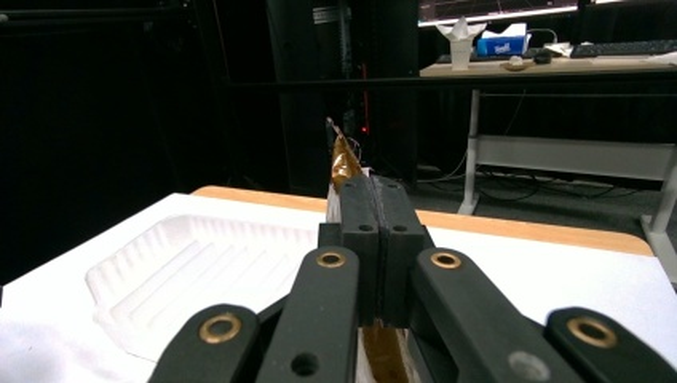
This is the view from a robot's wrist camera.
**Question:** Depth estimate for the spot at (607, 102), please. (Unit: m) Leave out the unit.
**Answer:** 1.63

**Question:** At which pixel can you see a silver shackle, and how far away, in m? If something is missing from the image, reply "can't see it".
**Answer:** can't see it

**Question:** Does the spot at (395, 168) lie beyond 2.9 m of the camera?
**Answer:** no

